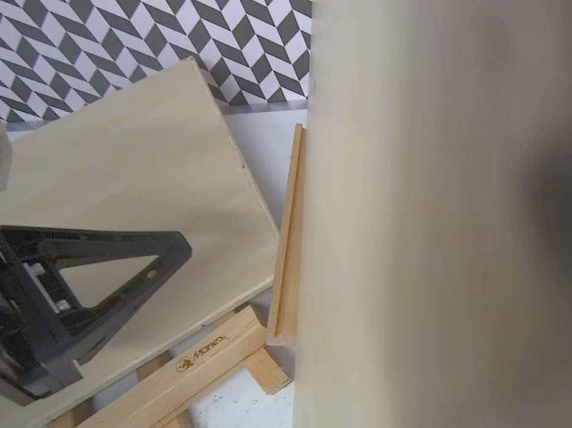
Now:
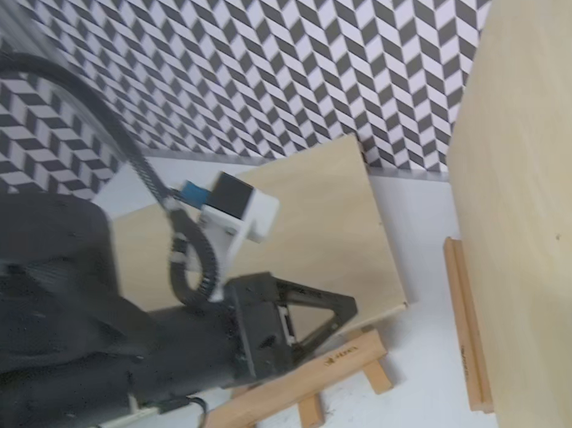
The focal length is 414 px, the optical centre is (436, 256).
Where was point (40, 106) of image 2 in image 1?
out of view
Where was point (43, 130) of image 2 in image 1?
out of view
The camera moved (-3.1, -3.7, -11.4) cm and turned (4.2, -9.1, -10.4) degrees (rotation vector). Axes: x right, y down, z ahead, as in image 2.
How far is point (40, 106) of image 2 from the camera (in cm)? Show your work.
Same point in image 1: out of view, so can't triangulate
Depth by eye ≈ 66.6 cm
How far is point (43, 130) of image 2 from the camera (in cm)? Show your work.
Same point in image 1: out of view, so can't triangulate
Depth by eye ≈ 67.3 cm
